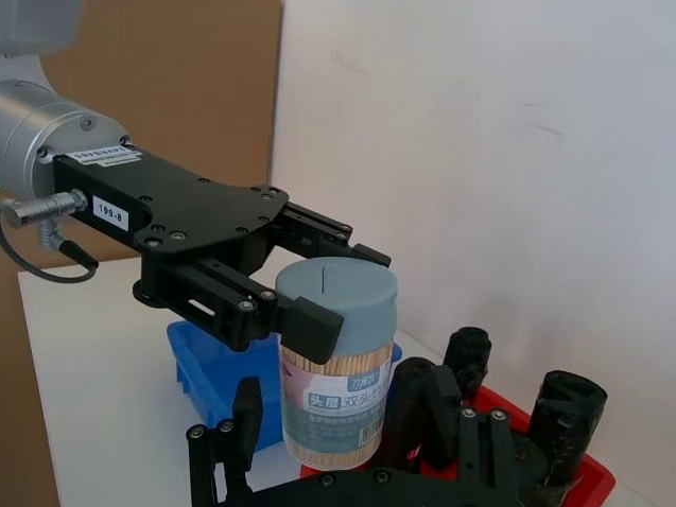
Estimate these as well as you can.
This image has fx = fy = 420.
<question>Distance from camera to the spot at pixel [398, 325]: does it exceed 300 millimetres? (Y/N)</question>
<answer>Y</answer>
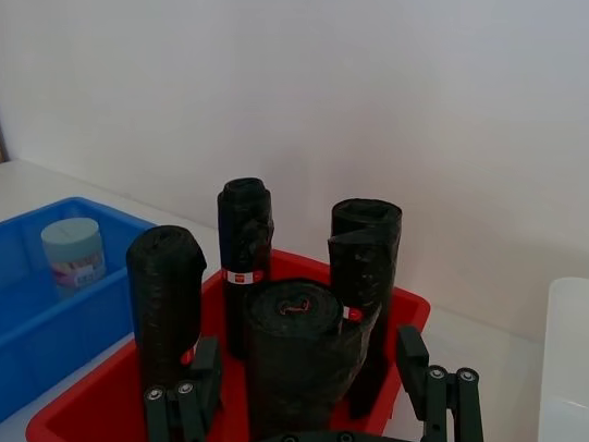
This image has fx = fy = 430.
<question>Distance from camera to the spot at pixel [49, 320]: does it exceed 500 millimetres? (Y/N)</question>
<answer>N</answer>
